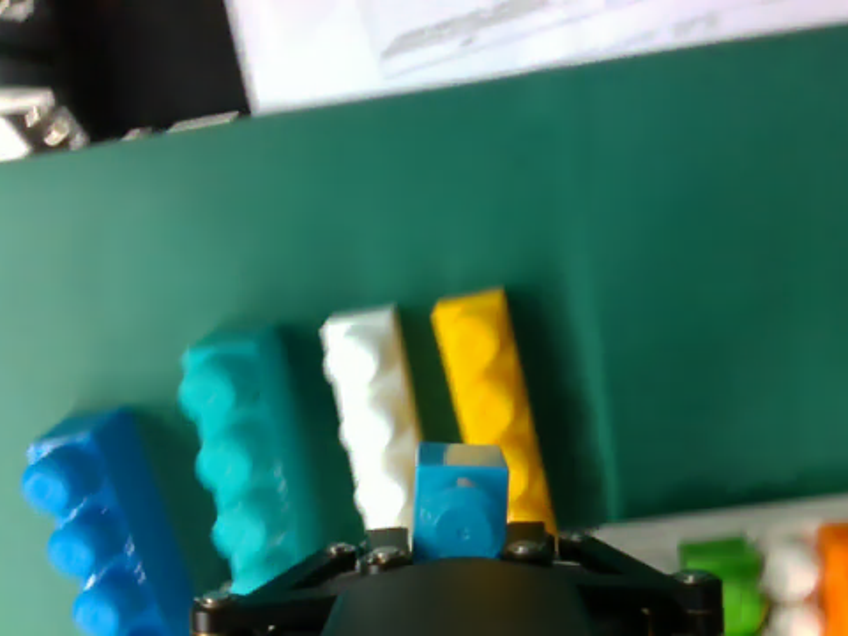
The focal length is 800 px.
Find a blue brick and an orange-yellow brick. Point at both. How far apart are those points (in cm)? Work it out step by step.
Blue brick: pixel (87, 479), depth ≈ 34.9 cm
Orange-yellow brick: pixel (470, 317), depth ≈ 34.7 cm
Difference in the image plane ≈ 18.1 cm
Depth difference = 34.9 − 34.7 = 0.2 cm
Distance = √(difference in the image plane² + depth difference²) = √(18.1² + 0.2²) = 18.1 cm
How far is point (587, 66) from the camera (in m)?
0.349
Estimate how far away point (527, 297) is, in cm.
37.6
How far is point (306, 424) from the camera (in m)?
0.393
